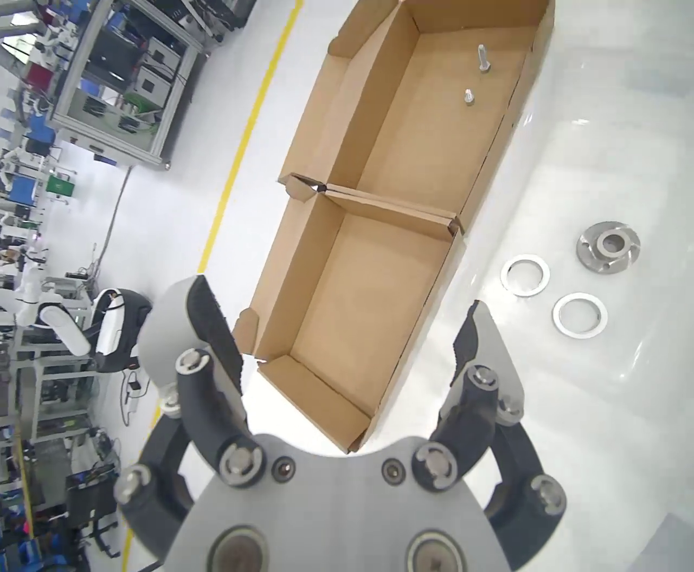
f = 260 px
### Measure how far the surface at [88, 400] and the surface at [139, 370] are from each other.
around 1.59 meters

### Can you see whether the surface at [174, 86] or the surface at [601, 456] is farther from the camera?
the surface at [174, 86]

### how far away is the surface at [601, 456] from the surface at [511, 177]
around 0.33 meters

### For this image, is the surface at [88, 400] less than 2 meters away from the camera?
no

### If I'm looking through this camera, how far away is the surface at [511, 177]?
around 0.33 meters

